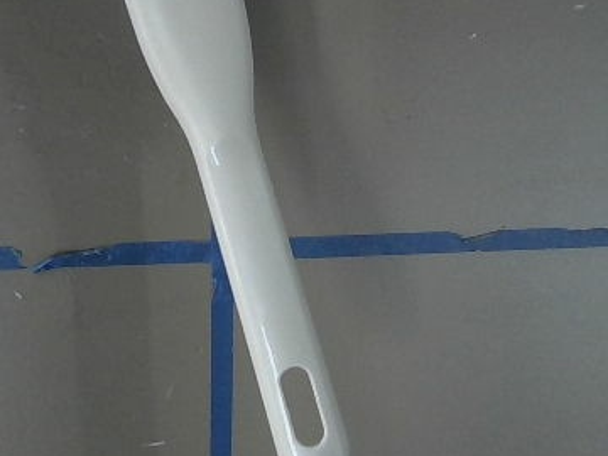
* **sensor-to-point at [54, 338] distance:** 32 centimetres
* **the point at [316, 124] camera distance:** 32 centimetres
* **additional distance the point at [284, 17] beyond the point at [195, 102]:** 5 centimetres
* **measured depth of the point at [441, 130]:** 34 centimetres
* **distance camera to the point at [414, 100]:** 33 centimetres
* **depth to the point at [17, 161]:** 30 centimetres
